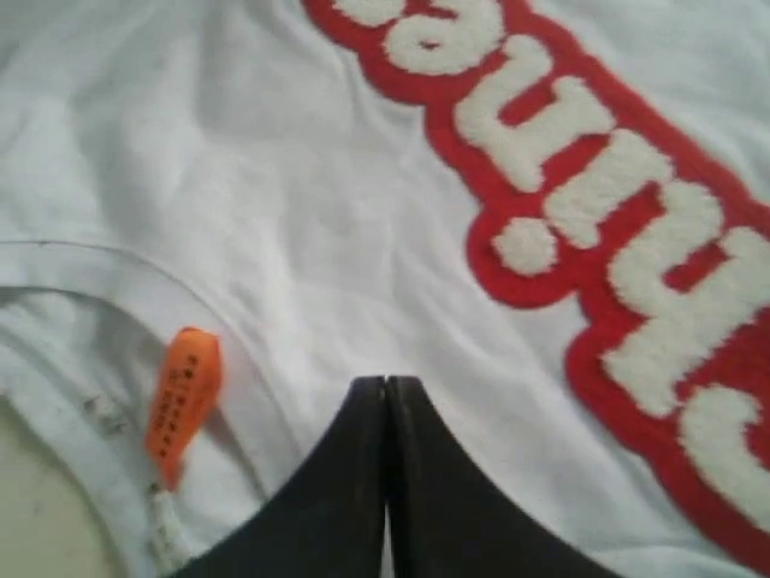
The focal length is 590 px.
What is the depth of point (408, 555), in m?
0.068
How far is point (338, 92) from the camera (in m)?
0.236
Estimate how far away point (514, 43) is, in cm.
22.6
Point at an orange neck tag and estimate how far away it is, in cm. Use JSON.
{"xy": [190, 376], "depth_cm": 17.2}
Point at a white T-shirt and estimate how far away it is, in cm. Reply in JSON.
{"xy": [209, 171], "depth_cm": 23.5}
